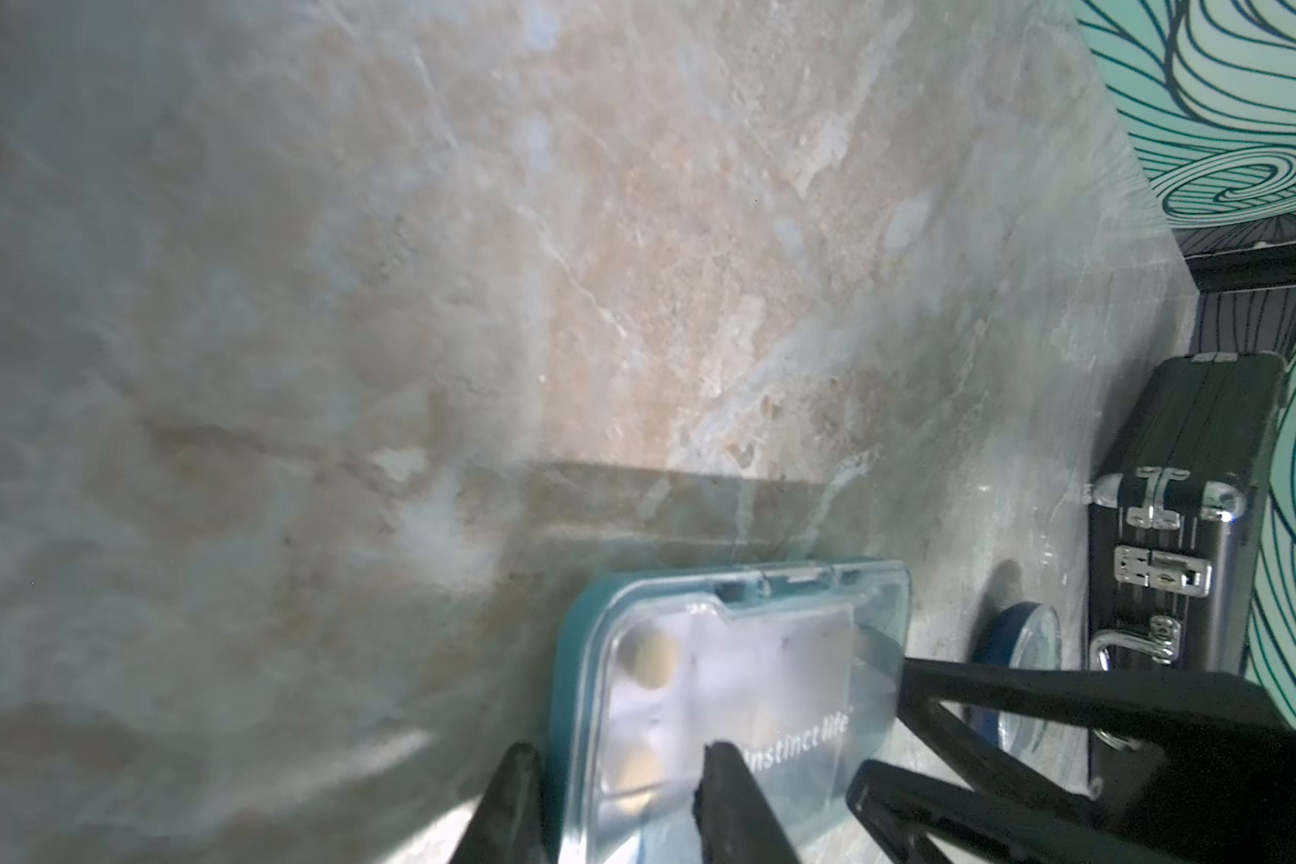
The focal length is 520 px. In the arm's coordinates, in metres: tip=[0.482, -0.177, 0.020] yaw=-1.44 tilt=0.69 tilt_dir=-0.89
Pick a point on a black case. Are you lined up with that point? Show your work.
Black case: pixel (1179, 496)
Going straight down, the gripper lands at: (615, 757)
Gap right in the image ≈ 0.390 m
Gap up in the image ≈ 0.006 m
Image right, in the arm's axes = (cos(yaw), sin(yaw)) = (cos(-1.44), sin(-1.44)) = (0.130, -0.991)
Image up, in the arm's axes = (-sin(yaw), cos(yaw)) = (0.991, 0.130)
Move = gap right × image right + gap up × image up = 0.390 × (0.130, -0.991) + 0.006 × (0.991, 0.130) = (0.057, -0.386) m
Target = tip + move = (0.482, -0.177) + (0.057, -0.386) = (0.539, -0.563) m
Length of the move = √(0.057² + (-0.386)²) = 0.390 m
Lined up (within 0.02 m)? 0.390 ≥ 0.02, so no
